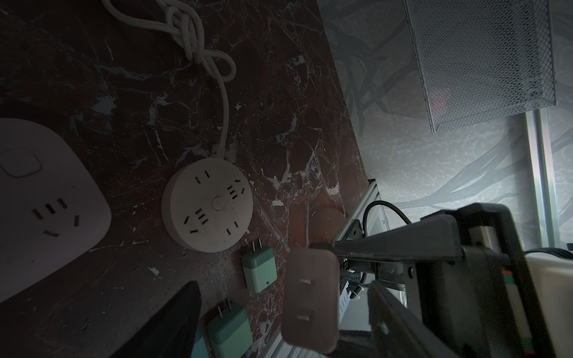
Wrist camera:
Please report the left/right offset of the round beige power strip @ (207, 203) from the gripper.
left 3.3 in
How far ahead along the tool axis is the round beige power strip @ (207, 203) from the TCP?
5.0 in
